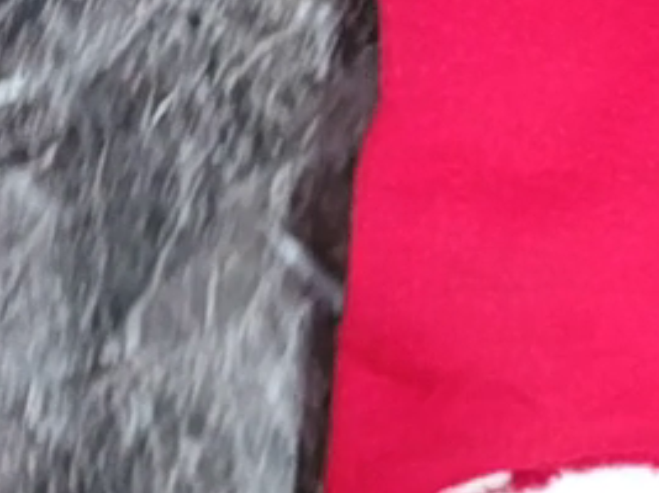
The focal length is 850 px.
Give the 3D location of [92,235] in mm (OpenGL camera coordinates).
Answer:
(-27, 1, -94)

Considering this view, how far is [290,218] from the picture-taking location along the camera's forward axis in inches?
3.95

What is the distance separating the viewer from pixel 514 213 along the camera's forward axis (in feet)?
0.335

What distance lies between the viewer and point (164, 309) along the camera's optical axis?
3.73 inches

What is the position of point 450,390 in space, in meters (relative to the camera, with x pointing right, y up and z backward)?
(0.014, -0.017, -0.097)

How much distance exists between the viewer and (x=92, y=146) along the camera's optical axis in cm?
9.5

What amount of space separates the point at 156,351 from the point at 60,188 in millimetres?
21

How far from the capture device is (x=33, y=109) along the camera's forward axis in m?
0.094

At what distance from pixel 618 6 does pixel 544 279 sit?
1.67 inches

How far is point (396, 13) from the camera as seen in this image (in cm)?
10.5

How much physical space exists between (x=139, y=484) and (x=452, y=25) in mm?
68

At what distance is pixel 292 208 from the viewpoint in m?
0.101

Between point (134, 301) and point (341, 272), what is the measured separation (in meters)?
0.025

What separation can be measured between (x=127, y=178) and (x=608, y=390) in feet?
0.208

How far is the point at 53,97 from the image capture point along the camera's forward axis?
0.095 meters

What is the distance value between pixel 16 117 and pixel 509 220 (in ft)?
0.197

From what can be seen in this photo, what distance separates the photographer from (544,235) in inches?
4.02

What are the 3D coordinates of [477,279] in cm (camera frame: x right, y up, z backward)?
(1.8, -0.4, -10.0)
